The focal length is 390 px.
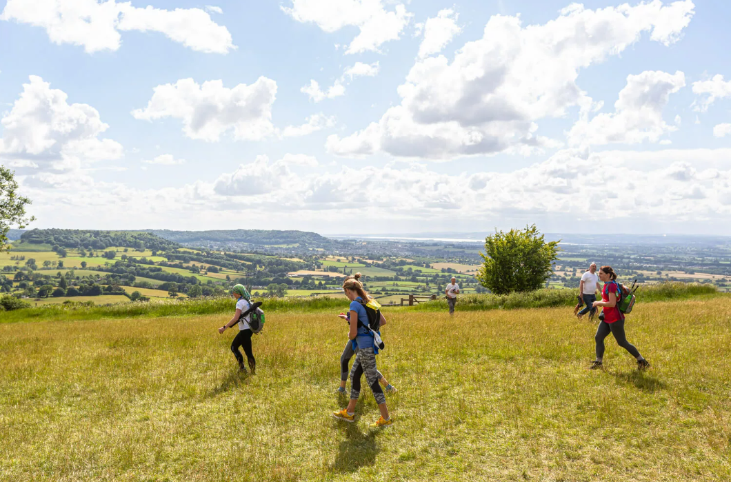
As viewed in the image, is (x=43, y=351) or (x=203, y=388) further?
(x=43, y=351)

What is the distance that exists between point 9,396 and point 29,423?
226 centimetres

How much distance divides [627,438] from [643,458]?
541mm

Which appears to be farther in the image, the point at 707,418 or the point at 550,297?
the point at 550,297

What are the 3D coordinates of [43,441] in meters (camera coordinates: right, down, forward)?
(-5.27, 3.29, 6.44)

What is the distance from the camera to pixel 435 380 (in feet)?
28.2

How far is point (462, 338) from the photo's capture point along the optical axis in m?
12.1

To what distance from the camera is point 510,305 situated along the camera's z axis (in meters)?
23.8

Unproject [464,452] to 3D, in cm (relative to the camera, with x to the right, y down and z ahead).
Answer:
(142, 304, 559)

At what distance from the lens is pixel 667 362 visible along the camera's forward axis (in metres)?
8.61

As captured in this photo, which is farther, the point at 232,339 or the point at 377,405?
the point at 232,339

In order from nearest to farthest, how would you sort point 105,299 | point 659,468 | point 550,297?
point 659,468
point 550,297
point 105,299

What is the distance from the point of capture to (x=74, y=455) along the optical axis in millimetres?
5939

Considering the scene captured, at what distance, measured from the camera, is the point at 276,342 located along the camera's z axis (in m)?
12.9

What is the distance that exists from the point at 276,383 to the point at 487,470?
5212 mm

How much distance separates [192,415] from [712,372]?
10.1 meters

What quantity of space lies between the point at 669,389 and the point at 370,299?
5770 millimetres

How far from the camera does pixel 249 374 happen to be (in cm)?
944

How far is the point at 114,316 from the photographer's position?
85.9ft

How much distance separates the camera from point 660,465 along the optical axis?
16.3ft

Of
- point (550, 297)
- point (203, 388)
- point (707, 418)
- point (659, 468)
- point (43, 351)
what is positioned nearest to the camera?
point (659, 468)

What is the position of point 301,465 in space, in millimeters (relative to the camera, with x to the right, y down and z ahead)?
(-893, 3121, 5425)

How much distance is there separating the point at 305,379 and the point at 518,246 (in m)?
23.0
